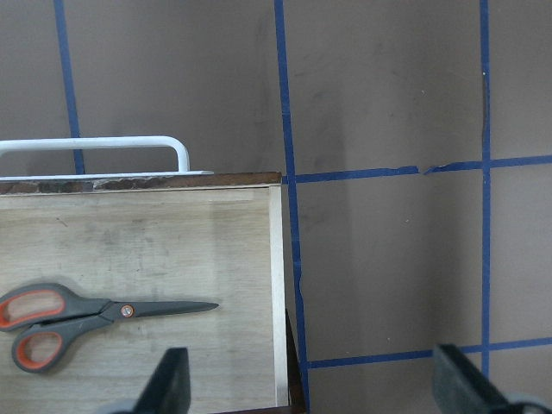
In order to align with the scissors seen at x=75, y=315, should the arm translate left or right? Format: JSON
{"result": "left"}
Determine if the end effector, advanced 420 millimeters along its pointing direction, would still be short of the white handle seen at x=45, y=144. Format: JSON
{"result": false}
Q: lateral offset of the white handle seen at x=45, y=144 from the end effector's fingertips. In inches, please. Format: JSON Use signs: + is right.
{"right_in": -7.9}
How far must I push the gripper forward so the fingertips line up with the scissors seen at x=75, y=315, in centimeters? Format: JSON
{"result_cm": 19.3}
